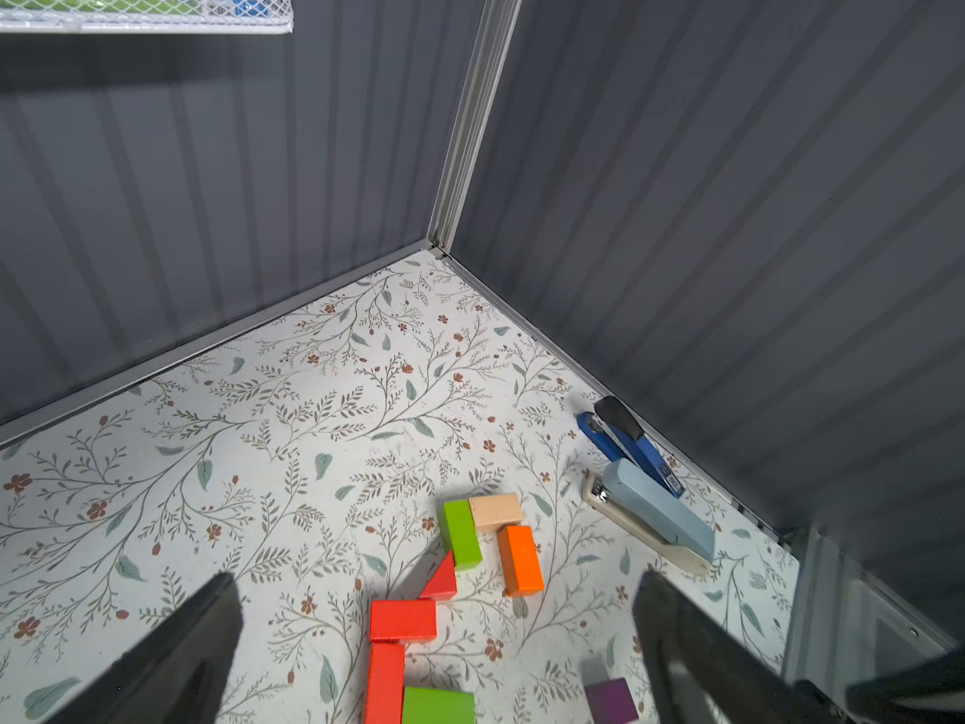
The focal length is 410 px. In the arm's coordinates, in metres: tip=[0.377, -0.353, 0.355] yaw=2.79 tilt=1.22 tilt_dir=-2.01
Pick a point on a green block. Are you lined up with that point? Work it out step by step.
Green block: at (457, 526)
Going straight down, the gripper lands at: (341, 710)
Offset right in the picture: about 0.095 m
Offset up in the picture: about 0.140 m
Picture right, in the arm's axes = (cos(yaw), sin(yaw)) = (cos(2.79), sin(2.79)) = (-0.939, 0.344)
Picture up, in the arm's axes = (-sin(yaw), cos(yaw)) = (-0.344, -0.939)
Move = offset right * picture right + offset up * picture up = 0.095 * (-0.939, 0.344) + 0.140 * (-0.344, -0.939) = (-0.137, -0.099) m
New position = tip + move = (0.377, -0.353) + (-0.137, -0.099) = (0.240, -0.452) m
Length of the move = sqrt((-0.137)^2 + (-0.099)^2) = 0.169 m
Lined up (within 0.02 m)? 0.169 >= 0.02, so no
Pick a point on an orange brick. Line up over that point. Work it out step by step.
Orange brick: at (517, 546)
Going straight down, the gripper lands at: (341, 710)
Offset right in the picture: about 0.161 m
Offset up in the picture: about 0.126 m
Picture right, in the arm's axes = (cos(yaw), sin(yaw)) = (cos(2.79), sin(2.79)) = (-0.939, 0.344)
Picture up, in the arm's axes = (-sin(yaw), cos(yaw)) = (-0.344, -0.939)
Move = offset right * picture right + offset up * picture up = 0.161 * (-0.939, 0.344) + 0.126 * (-0.344, -0.939) = (-0.195, -0.063) m
New position = tip + move = (0.377, -0.353) + (-0.195, -0.063) = (0.182, -0.416) m
Length of the move = sqrt((-0.195)^2 + (-0.063)^2) = 0.205 m
Already lined up (within 0.02 m)? 0.205 >= 0.02, so no
